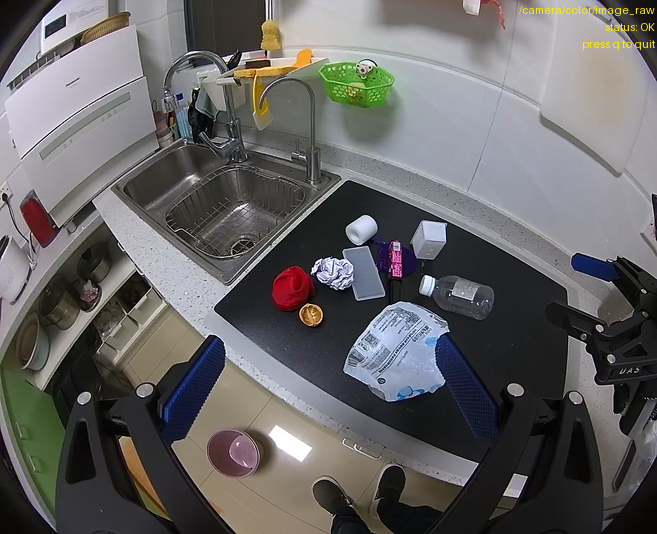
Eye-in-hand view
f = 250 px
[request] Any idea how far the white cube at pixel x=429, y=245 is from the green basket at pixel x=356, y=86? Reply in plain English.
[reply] My estimate is 32.8 cm.
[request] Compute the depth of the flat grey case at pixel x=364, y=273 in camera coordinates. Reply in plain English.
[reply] Depth: 43.1 cm.
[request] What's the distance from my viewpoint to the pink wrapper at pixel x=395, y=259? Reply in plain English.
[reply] Roughly 42.5 cm.
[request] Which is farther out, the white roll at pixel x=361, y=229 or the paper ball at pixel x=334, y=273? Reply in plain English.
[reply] Farther: the white roll
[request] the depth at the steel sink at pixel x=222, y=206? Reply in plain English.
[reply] Maybe 72.0 cm.
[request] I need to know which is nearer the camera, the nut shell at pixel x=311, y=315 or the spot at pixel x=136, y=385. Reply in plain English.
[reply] That's the nut shell at pixel x=311, y=315.
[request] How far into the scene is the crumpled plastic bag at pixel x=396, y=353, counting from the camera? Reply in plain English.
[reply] Around 31.3 cm.
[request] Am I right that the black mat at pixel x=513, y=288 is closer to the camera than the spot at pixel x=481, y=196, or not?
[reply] Yes.
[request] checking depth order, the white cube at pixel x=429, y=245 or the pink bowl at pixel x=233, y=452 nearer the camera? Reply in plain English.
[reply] The white cube is closer.
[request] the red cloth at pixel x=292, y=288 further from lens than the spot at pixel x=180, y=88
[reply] No.
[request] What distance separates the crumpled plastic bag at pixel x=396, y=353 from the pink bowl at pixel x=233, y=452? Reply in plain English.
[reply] approx 95.4 cm
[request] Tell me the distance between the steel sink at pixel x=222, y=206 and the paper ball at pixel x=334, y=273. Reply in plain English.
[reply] roughly 51.0 cm
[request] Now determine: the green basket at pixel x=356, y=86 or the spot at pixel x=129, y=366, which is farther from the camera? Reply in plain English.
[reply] The spot at pixel x=129, y=366 lies farther out.
